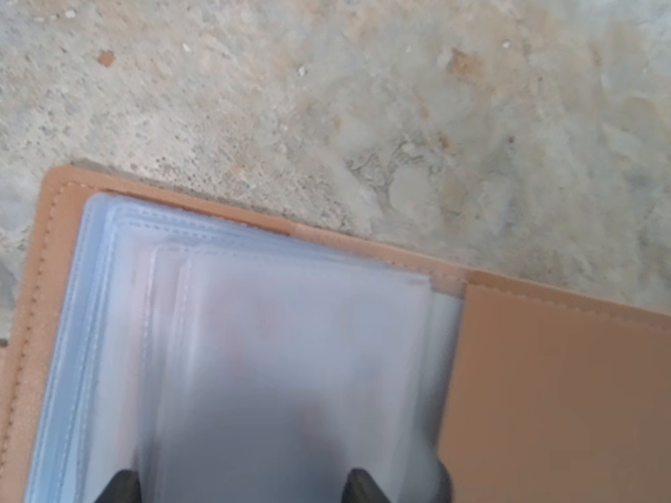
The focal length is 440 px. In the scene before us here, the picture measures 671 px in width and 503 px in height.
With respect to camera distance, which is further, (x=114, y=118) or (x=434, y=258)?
(x=434, y=258)

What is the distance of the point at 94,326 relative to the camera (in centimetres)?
9.3

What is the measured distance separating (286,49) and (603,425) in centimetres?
12.4

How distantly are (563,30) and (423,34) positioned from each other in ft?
0.122

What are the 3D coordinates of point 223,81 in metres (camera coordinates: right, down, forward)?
(-0.028, -0.038, 0.102)

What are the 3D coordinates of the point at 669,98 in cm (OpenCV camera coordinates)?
(8.4, -3.8, 13.8)

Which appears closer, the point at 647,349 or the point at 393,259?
the point at 393,259

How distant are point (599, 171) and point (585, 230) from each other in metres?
0.015

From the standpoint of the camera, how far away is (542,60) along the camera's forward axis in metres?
0.126

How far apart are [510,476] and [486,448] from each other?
0.010 meters

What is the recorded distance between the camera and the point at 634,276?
13.8cm

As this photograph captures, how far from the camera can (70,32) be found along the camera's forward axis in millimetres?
90

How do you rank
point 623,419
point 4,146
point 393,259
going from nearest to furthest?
point 4,146, point 393,259, point 623,419

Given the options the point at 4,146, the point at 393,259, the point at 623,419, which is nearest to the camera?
the point at 4,146

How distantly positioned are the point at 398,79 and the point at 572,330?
0.076 meters

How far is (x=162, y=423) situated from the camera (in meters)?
0.094

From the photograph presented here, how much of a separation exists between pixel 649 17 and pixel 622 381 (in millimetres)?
89

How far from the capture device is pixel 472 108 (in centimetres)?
12.1

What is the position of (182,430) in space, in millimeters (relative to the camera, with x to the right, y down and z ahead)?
(-35, 38, 96)

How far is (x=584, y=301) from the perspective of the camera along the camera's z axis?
134mm

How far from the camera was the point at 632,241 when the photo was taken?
137 millimetres

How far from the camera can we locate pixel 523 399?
129mm

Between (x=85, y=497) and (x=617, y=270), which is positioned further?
(x=617, y=270)
